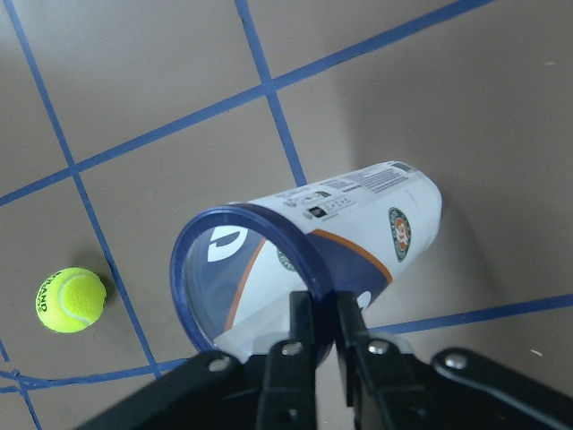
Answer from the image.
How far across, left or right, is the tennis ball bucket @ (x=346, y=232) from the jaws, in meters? Close to 0.011 meters to the right.
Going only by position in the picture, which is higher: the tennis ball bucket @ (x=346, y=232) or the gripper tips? In the picture, the tennis ball bucket @ (x=346, y=232) appears higher than the gripper tips.
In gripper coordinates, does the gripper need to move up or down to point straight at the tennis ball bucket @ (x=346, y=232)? It's up.
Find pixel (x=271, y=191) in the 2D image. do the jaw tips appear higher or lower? In the 2D image, the jaw tips appear lower than pixel (x=271, y=191).
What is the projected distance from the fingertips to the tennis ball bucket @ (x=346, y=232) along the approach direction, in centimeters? About 2.5 centimeters along the axis.
